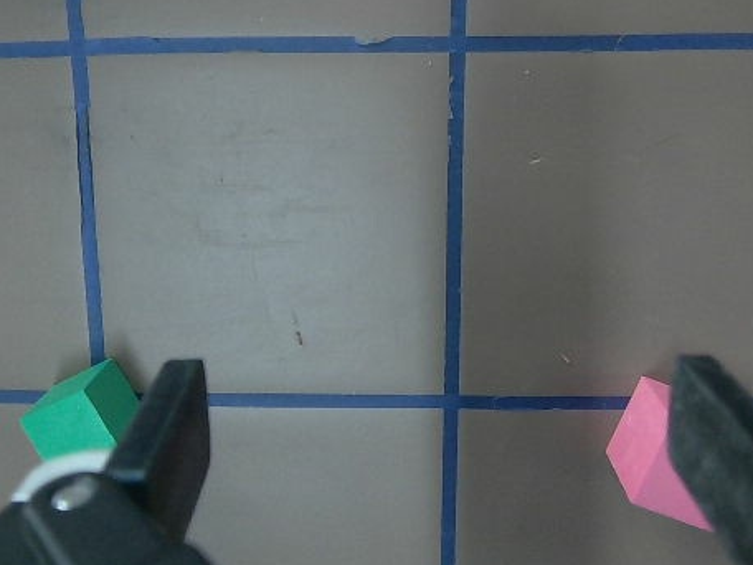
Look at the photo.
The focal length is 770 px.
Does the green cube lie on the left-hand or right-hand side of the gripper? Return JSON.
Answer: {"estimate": "left"}
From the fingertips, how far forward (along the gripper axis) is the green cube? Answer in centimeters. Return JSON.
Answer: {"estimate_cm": 28.5}
